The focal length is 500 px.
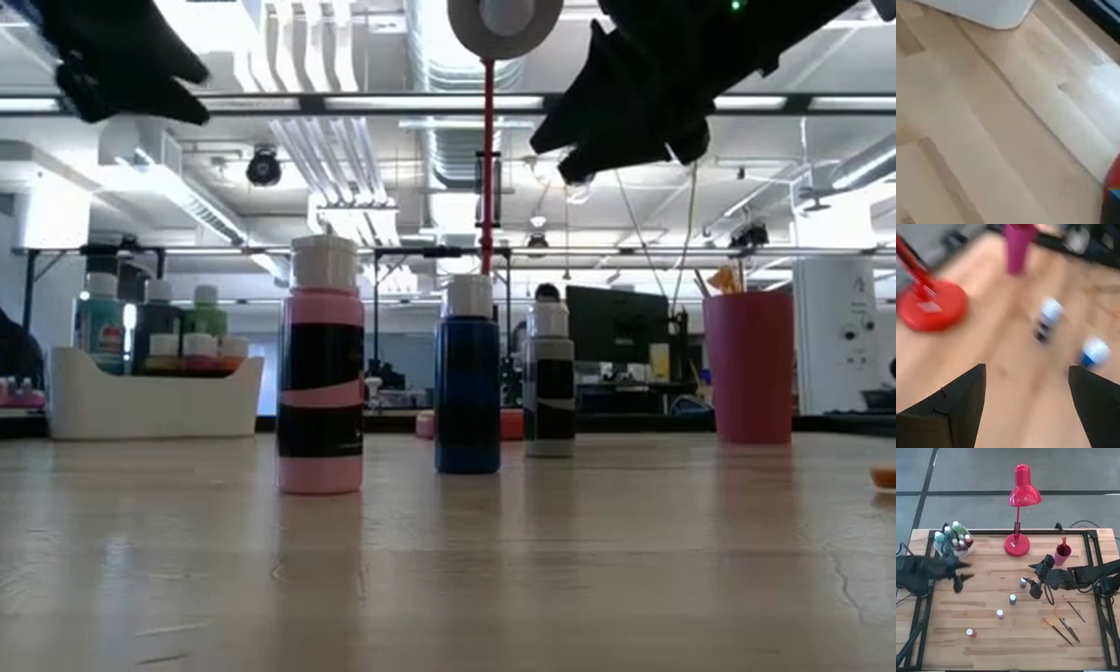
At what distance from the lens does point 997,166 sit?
0.38 m

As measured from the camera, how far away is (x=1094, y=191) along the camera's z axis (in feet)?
1.24

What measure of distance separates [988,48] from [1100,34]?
0.12m

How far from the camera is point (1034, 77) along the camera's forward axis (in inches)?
18.04

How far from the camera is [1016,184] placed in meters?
0.37

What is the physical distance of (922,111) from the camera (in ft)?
1.32

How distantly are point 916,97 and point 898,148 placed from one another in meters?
0.06

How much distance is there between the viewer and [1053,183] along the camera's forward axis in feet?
1.23

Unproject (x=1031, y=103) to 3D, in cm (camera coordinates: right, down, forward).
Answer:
(1.8, -0.7, 43.4)

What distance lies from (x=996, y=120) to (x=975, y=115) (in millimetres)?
18

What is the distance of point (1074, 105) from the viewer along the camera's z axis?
1.451ft

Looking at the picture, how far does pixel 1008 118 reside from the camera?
415 millimetres

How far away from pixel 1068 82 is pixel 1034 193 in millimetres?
134

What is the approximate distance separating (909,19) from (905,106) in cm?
12.3

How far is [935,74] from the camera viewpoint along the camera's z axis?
1.436ft

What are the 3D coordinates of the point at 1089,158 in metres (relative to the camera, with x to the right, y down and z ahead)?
(0.062, 0.037, 0.401)

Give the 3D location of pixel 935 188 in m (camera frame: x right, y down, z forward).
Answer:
(-0.052, 0.054, 0.351)
